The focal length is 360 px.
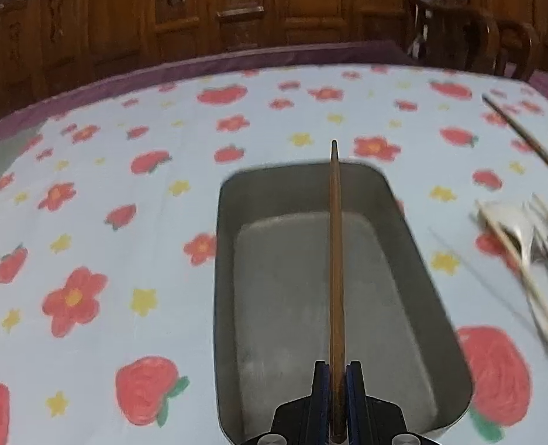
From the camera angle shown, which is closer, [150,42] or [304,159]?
[304,159]

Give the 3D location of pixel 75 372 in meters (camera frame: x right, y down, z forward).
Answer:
(-0.150, 0.099, 0.218)

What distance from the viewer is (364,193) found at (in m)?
0.285

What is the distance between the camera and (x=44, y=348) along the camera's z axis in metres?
0.235

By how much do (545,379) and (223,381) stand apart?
0.693 feet

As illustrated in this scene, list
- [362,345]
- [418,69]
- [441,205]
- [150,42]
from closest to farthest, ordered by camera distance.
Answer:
[362,345] < [441,205] < [418,69] < [150,42]

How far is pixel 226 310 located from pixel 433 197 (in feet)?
0.743

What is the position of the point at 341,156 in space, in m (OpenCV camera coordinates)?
(0.071, -0.073, 0.382)

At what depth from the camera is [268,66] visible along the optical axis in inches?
38.56

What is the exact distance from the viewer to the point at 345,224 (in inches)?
11.66

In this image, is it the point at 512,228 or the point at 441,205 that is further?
the point at 441,205

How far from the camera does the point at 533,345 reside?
0.196m

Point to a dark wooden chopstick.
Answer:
(335, 260)

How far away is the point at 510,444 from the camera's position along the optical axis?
0.489 ft

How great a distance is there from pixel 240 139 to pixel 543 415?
0.408 m

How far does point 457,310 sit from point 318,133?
272mm

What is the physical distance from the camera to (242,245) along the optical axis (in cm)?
28.9

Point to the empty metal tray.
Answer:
(230,295)

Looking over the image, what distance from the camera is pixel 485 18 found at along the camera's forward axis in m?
0.628
